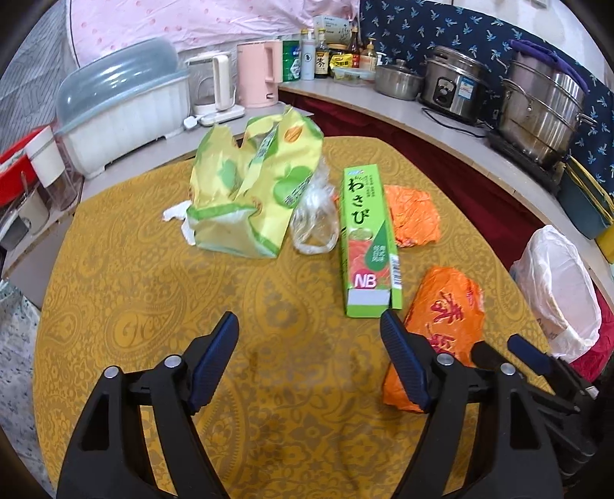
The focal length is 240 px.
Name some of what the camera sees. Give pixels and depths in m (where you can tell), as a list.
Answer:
- lined bin (556,284)
- counter (414,111): 0.586 m
- rice cooker (453,86): 0.521 m
- white kettle (215,84): 0.498 m
- blue patterned cloth (441,30)
- tall steel steamer (545,111)

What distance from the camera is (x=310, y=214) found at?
0.249m

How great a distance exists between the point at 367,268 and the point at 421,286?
62 mm

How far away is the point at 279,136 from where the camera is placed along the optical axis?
21.7 cm

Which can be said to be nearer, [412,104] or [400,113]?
[400,113]

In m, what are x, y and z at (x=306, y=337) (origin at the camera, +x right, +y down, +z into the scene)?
(-0.001, 0.075, 0.191)

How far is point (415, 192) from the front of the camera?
0.272 m

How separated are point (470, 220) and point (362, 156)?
39.4 centimetres

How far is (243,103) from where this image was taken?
66.1 cm

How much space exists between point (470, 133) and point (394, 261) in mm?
627

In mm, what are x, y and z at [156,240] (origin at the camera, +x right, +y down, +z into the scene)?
(-192, -11, 255)

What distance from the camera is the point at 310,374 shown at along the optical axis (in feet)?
0.559

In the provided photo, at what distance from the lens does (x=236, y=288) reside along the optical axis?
21.7 cm

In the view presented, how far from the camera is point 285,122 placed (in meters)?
0.219

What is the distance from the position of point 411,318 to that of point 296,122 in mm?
226

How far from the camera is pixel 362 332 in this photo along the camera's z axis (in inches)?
7.61

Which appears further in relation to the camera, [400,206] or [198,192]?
[400,206]
